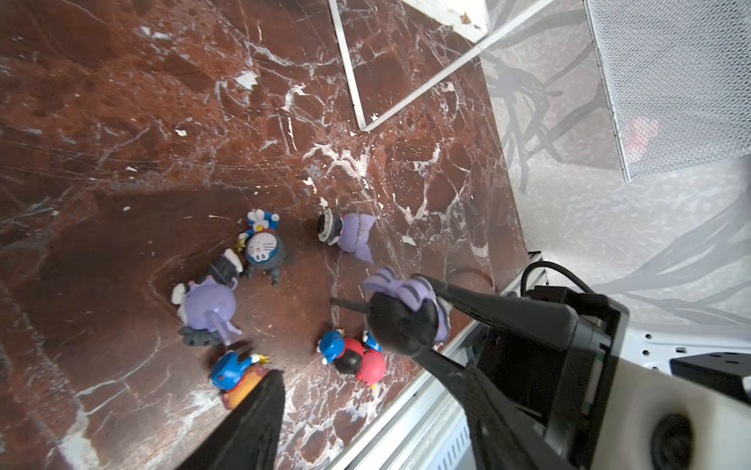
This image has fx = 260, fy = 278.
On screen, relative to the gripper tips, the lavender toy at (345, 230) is higher.
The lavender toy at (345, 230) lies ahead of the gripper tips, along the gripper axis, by 0.17 meters.
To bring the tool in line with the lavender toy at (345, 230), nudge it left.
